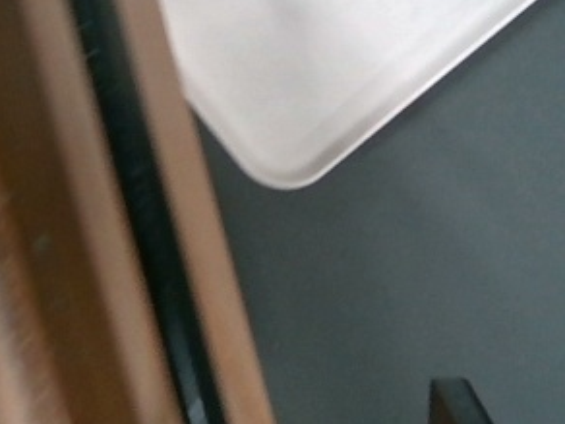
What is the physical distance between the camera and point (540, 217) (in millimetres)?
408

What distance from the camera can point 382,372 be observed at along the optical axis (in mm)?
460

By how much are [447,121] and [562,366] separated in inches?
5.89

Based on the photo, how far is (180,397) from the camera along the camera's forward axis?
180 millimetres

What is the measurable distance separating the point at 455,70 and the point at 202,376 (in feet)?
0.895

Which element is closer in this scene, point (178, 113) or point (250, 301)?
point (178, 113)

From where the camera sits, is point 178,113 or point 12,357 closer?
point 12,357

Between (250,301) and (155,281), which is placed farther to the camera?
(250,301)

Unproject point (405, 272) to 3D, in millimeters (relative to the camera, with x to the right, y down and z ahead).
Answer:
(70, 34, 440)

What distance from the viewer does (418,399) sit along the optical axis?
45.8cm

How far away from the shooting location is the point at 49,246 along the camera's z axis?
0.619 feet

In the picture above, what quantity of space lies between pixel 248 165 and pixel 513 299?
0.168 meters

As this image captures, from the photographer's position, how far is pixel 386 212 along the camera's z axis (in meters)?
0.434

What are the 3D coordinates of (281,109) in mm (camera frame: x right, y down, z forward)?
(-1, -60, 433)

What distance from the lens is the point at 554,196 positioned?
0.403 metres

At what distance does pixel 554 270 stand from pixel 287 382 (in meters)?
0.177

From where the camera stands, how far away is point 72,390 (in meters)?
0.188

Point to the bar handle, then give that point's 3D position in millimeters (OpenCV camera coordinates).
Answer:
[134, 198], at (-34, -3, 172)
